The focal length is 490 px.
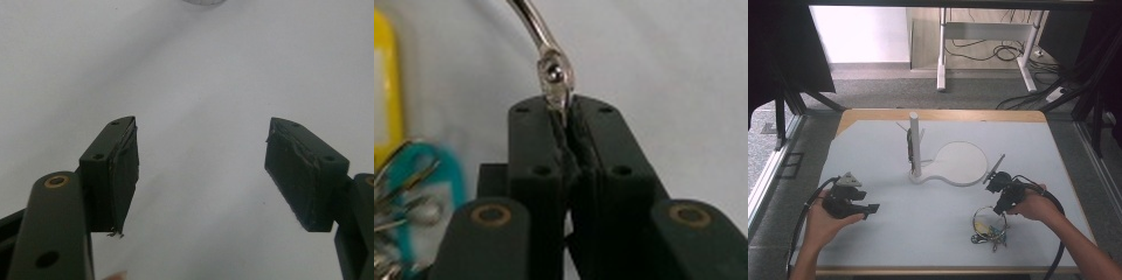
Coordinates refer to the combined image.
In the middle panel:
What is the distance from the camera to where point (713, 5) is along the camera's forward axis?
138 mm

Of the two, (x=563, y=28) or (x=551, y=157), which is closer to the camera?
(x=551, y=157)

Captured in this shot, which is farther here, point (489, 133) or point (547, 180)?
point (489, 133)

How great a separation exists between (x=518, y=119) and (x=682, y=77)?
60 millimetres

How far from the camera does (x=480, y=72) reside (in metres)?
0.14

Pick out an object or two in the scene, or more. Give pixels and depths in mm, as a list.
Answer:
- teal tag (446, 171): 143 mm

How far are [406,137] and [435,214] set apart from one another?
2.5 centimetres

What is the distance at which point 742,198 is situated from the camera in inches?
6.05

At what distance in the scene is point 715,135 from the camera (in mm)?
148

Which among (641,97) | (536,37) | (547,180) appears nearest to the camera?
(547,180)

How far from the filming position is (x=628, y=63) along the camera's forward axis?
0.14 m

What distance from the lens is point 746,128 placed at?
5.82 inches

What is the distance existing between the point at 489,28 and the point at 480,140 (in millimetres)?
34

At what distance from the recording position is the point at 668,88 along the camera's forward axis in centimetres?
14.4

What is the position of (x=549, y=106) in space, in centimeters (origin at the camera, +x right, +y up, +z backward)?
(-0.3, 0.8, -11.8)

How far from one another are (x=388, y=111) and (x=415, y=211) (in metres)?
0.03

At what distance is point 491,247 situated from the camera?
0.07 meters

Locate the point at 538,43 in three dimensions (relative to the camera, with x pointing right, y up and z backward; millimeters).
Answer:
(-6, 24, -122)
